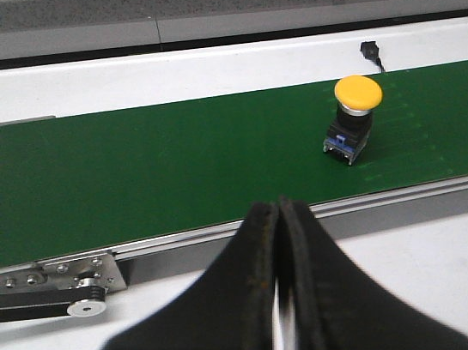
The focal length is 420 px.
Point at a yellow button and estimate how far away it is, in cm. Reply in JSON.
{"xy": [357, 92], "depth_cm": 32.7}
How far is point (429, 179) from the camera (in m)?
0.37
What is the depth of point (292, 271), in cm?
9.0
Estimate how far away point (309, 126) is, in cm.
41.2
